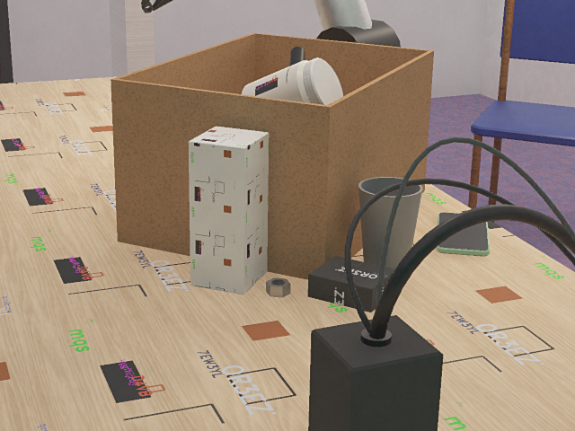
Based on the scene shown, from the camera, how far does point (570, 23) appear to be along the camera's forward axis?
135.00 inches

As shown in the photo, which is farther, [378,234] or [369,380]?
[378,234]

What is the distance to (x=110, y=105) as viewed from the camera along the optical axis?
6.790 ft

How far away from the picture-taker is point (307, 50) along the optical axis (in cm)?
159.0

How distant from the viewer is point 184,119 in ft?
4.126

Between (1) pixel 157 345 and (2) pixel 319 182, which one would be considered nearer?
(1) pixel 157 345

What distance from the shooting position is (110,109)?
2.035 metres

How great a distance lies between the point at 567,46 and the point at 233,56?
218.0 centimetres

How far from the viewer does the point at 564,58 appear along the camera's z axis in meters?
3.471

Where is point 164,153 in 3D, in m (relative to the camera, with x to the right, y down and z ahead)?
(-0.155, -0.078, 1.286)

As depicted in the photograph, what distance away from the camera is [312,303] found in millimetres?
1186

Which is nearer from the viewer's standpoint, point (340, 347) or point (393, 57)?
point (340, 347)

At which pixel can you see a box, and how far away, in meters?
(335,283), 1.178 meters

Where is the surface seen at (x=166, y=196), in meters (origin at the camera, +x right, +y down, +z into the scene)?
(-0.155, -0.025, 1.304)

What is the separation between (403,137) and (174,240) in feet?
1.193

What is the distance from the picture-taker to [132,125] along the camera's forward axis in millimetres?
1293

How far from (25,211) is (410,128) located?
0.565 meters

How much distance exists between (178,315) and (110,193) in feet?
1.471
